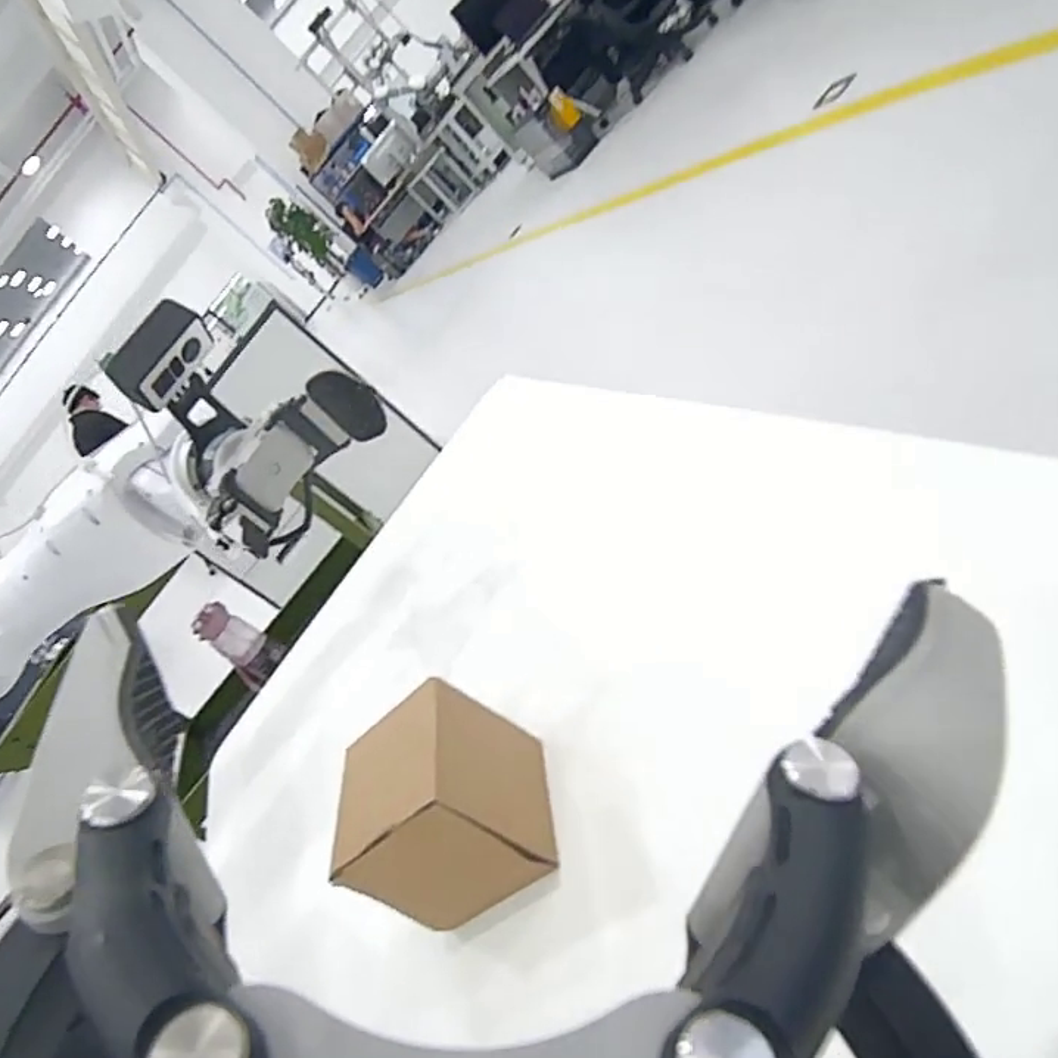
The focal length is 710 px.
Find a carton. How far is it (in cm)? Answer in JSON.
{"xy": [444, 806], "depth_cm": 31.9}
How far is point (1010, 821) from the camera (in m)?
0.206
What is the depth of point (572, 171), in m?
4.024
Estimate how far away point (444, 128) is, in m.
4.705
